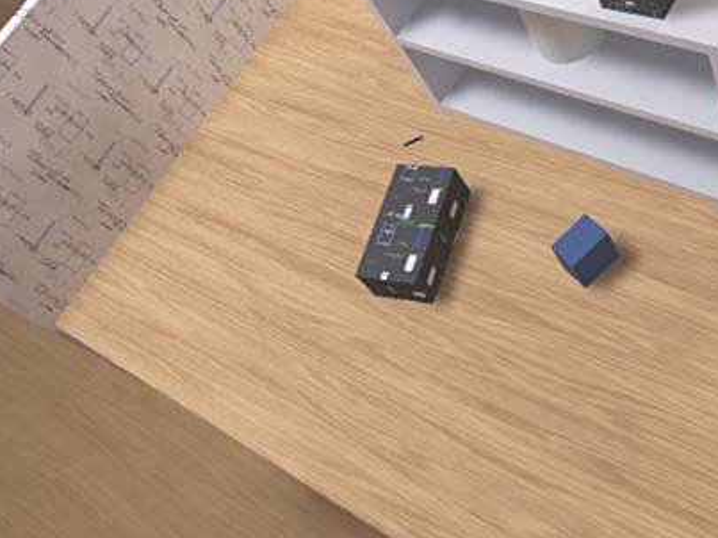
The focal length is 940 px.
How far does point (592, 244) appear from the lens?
111.2 centimetres

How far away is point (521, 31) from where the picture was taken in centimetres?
116.9

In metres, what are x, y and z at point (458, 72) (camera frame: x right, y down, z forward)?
(0.148, -0.294, 1.391)

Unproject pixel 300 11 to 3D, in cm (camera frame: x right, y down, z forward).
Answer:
(-10.6, -45.5, 165.9)

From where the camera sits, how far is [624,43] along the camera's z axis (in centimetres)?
108.5

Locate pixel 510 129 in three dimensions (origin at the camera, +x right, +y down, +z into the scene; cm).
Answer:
(21.2, -19.6, 131.0)

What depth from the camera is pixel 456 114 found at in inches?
54.47

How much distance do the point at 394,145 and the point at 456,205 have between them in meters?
0.187

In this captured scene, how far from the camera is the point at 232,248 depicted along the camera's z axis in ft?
4.807

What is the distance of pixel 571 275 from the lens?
1175mm

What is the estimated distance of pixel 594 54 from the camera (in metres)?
1.098

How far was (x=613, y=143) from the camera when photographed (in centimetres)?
121.7

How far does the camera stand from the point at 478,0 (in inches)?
48.33
